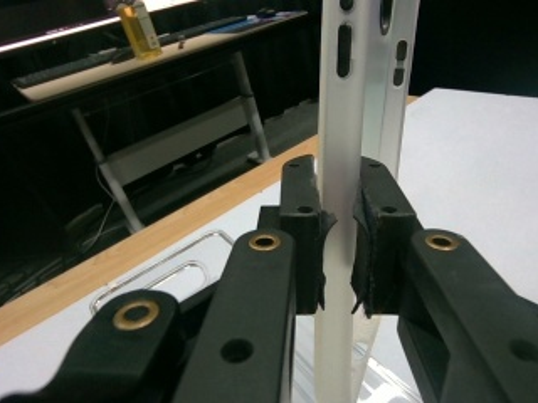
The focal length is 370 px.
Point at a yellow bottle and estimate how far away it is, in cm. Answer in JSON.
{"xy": [137, 20], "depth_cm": 109.0}
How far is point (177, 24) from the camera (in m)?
1.58
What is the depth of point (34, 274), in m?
1.50
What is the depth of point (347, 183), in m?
0.10
